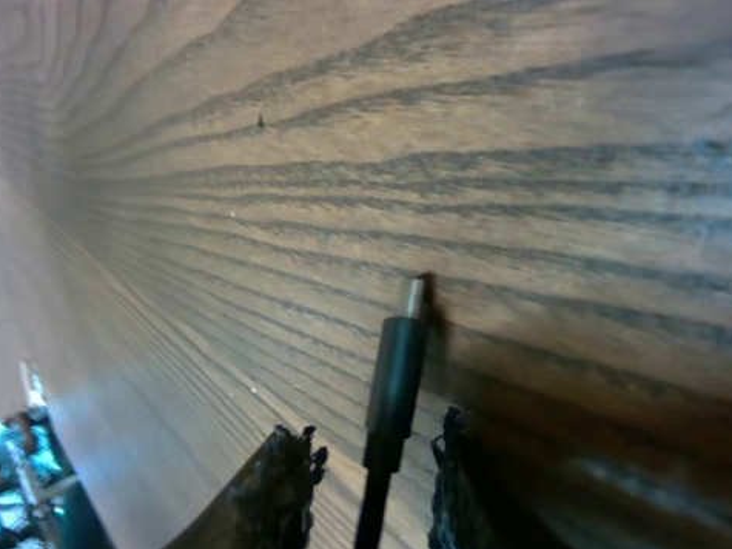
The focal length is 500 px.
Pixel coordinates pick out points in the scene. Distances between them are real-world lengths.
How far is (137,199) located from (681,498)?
196mm

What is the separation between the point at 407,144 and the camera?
0.088m

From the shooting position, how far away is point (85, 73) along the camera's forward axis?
0.670 feet

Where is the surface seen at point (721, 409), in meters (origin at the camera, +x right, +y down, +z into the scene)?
(0.044, 0.017, 0.061)

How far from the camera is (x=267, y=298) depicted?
140mm

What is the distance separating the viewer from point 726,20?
51 millimetres

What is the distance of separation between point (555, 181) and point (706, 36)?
0.023m

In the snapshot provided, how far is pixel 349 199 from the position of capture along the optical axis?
0.339 ft

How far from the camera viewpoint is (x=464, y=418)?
95 mm

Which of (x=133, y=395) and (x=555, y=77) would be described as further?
(x=133, y=395)

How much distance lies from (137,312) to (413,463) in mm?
177

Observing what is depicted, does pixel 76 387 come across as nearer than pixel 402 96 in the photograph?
No

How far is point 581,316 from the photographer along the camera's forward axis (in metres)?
0.072

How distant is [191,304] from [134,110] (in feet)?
0.233

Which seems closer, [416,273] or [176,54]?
[416,273]

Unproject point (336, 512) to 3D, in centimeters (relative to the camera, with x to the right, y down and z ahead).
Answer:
(-0.8, 6.9, 14.4)

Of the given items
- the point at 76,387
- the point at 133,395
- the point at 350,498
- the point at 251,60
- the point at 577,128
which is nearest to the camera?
the point at 577,128

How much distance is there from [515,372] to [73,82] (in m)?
0.229

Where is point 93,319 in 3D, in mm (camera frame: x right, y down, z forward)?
(-172, 29, 319)

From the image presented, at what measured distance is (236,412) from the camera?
0.180m

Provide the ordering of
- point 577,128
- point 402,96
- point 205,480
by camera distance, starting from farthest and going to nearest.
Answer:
point 205,480
point 402,96
point 577,128

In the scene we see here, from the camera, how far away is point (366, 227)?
10.2 centimetres

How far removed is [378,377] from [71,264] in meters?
0.305
